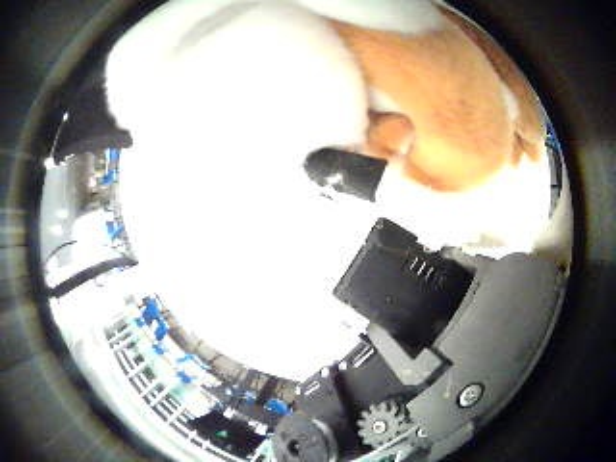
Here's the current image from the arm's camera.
Q: Compute the depth of the surface at <314, 128> in camera coordinates. Give it in inches. Answer in JSON.
A: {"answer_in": 2.7}
Q: Would the surface at <299, 168> be farther from the viewpoint than the surface at <206, 245>? Answer in JSON.
A: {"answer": false}
Q: Nearer to camera: the surface at <305, 126>, or the surface at <299, 335>? Answer in JSON.
A: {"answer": "surface at <305, 126>"}
Q: the depth at the surface at <282, 233> (inches)? Answer in JSON.
A: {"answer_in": 3.5}
Q: How far from the camera would you say the surface at <239, 305> is (inches)? Answer in JSON.
A: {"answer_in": 4.7}
Q: Not the pixel distance, the real one: how far is the surface at <239, 305> from the surface at <299, 335> (inches)? Answer in JSON.
A: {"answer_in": 2.4}
Q: How distant is the surface at <206, 245> from the surface at <314, 128> (inches)? Answer in JSON.
A: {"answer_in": 4.9}
